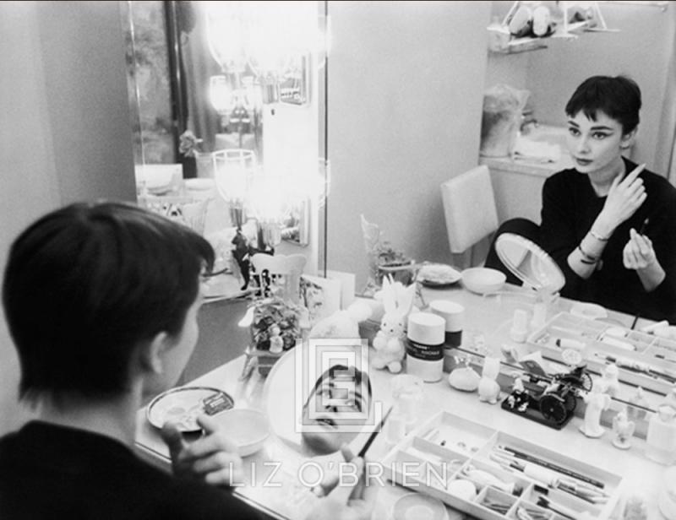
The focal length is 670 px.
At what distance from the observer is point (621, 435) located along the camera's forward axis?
45.8 inches

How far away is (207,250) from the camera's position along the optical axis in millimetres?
824

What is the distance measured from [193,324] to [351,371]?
0.54m

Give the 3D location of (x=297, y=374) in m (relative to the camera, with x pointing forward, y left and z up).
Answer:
(1.39, 0.08, -0.24)

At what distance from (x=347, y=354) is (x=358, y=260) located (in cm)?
26

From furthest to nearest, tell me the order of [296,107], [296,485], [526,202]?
[296,107] → [526,202] → [296,485]

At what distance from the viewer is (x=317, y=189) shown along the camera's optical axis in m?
1.60

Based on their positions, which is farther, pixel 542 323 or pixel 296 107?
pixel 296 107

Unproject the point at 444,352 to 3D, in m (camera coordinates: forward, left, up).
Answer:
(1.40, -0.22, -0.19)

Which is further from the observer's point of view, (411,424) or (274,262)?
(274,262)

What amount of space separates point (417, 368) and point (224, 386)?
0.40 meters

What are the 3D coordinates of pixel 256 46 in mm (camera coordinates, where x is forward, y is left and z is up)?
(1682, 206, 542)

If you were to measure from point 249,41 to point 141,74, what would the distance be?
0.94 ft

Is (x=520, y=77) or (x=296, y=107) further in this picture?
(x=296, y=107)

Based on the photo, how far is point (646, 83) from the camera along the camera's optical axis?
1.17 m

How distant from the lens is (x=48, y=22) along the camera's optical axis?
1.60 metres

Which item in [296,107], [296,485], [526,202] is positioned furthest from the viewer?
[296,107]

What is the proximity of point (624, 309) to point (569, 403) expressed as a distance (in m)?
0.21

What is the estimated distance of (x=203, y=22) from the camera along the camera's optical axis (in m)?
1.73

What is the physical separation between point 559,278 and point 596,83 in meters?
0.37

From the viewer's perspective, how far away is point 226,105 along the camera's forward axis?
5.75 feet

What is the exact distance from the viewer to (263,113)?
1714 mm

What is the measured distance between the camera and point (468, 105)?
136 centimetres
